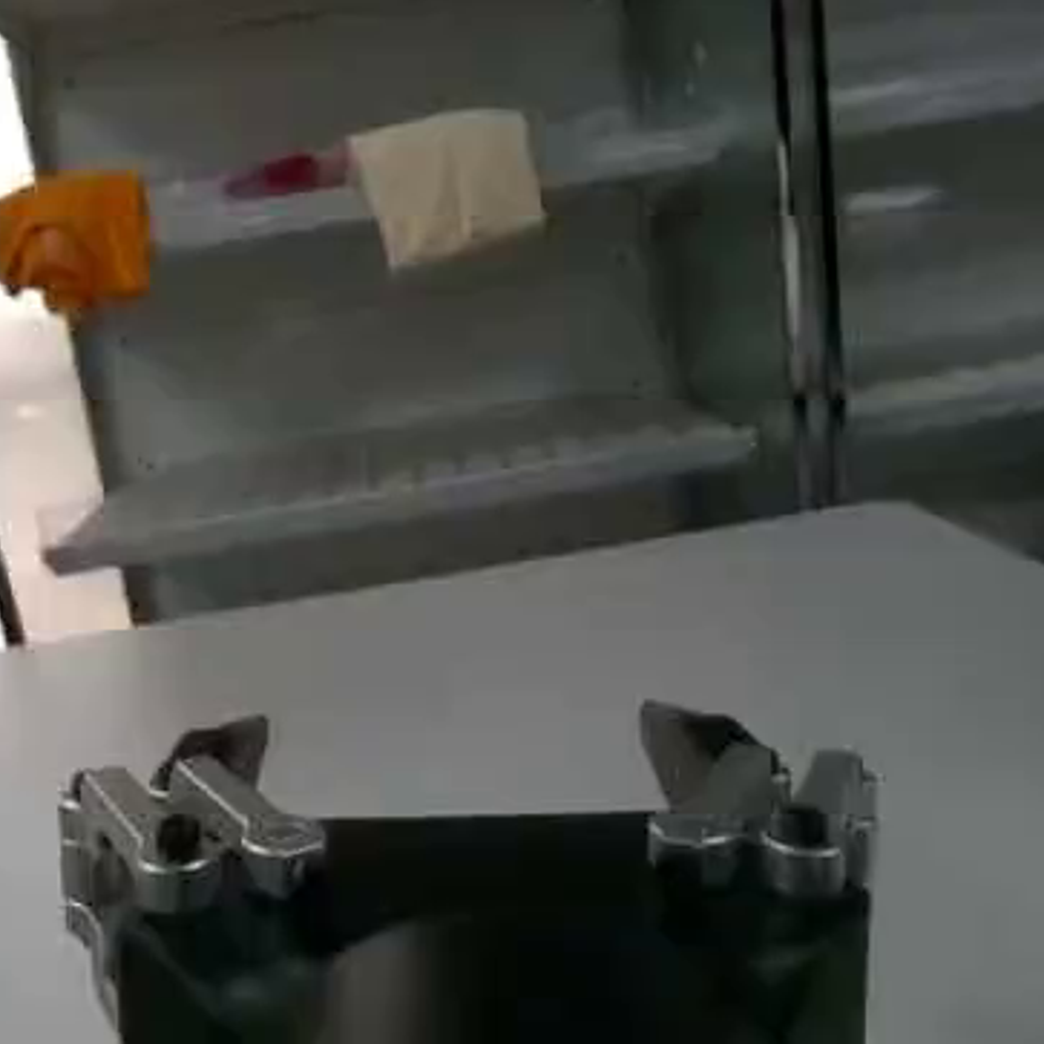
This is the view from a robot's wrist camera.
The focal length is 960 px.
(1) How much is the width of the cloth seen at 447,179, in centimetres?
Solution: 19 centimetres
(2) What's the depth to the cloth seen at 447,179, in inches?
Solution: 44 inches
